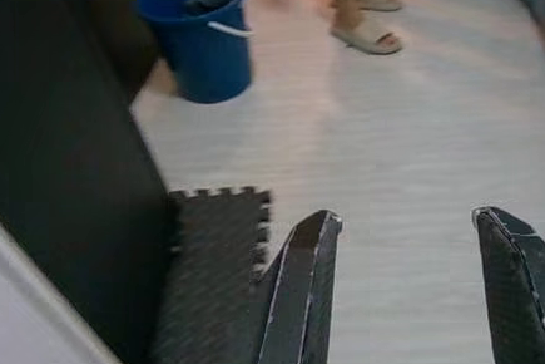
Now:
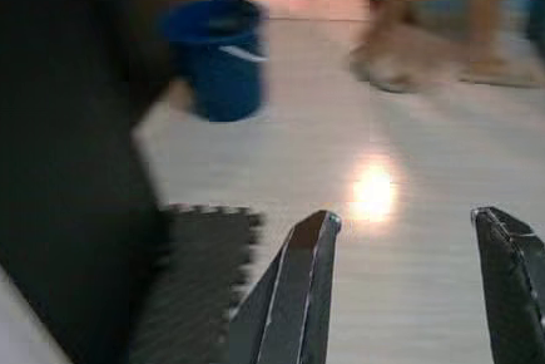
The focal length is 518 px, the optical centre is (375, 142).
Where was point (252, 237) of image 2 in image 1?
[262, 215]
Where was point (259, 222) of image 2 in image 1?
[267, 199]
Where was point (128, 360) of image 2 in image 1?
[157, 351]
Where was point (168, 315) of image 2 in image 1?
[190, 302]
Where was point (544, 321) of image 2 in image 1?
on the gripper
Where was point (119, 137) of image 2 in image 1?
[120, 126]
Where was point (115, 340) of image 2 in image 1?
[143, 333]
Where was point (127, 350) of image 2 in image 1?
[154, 341]
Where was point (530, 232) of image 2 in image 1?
on the gripper
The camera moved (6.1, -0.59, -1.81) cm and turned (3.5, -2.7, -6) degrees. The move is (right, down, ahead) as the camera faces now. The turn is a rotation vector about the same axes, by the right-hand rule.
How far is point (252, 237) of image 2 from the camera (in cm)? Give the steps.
Match in image 1: (262, 215)
Lens distortion: small
Corrected for the turn = (262, 215) rotated by (-3.5, 2.7, 6) degrees = (278, 236)
Disparity in x = 278 − 252 = 26 px
Pixels from centre = 278 − 375 = -97 px
Depth = (focal length × move right − pixels from centre × move ahead) ÷ disparity = (518 × 6.1 − (-97) × (-1.81)) ÷ 26 = (3159.8 − 175.57) ÷ 26 = 2984.23 ÷ 26 = 114.8 cm
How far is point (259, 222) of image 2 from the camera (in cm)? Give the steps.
Match in image 1: (267, 199)
Lens distortion: small
Corrected for the turn = (267, 199) rotated by (-3.5, 2.7, 6) degrees = (284, 220)
Disparity in x = 284 − 259 = 25 px
Pixels from centre = 284 − 375 = -91 px
Depth = (focal length × move right − pixels from centre × move ahead) ÷ disparity = (518 × 6.1 − (-91) × (-1.81)) ÷ 25 = (3159.8 − 164.71) ÷ 25 = 2995.09 ÷ 25 = 119.8 cm
